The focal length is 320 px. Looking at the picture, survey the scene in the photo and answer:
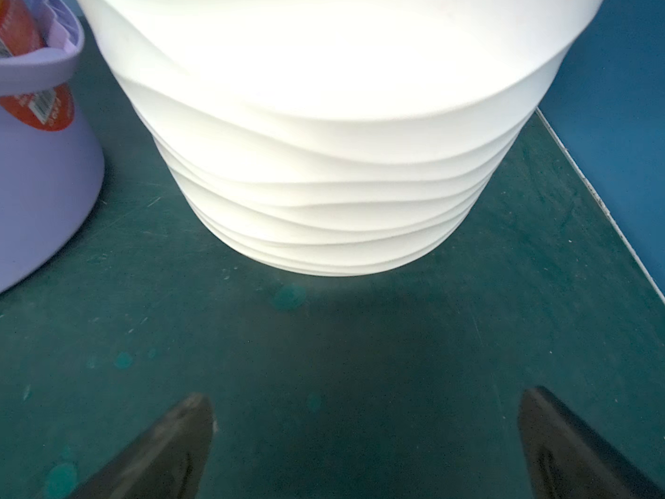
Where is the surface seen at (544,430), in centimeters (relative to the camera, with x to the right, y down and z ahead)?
(5.9, 4.7, 8.6)

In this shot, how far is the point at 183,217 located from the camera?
0.214 meters

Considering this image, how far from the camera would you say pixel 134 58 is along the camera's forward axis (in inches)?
3.56

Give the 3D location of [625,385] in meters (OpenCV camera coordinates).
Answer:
(0.165, 0.071, 0.171)

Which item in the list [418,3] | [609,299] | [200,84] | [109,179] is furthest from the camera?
[109,179]

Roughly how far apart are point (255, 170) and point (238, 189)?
0.015m

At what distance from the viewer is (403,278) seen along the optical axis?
0.198 metres

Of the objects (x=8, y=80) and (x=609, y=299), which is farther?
(x=609, y=299)

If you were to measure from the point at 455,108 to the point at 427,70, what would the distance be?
0.049ft

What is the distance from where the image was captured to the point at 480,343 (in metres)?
0.180

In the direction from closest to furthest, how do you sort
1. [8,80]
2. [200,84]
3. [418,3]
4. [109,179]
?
[418,3]
[200,84]
[8,80]
[109,179]

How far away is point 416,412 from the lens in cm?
16.1

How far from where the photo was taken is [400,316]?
7.33 inches

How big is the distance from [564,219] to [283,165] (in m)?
0.231

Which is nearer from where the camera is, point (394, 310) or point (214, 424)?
point (214, 424)

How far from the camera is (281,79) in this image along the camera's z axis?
0.252ft

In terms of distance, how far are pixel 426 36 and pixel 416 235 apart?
88 millimetres

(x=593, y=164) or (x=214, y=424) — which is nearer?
(x=214, y=424)

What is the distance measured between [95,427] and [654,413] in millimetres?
283

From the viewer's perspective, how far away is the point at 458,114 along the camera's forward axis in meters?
0.089

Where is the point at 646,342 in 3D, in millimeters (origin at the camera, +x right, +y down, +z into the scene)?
(192, 53, 184)

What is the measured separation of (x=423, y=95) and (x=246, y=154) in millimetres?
56

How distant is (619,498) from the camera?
62 mm
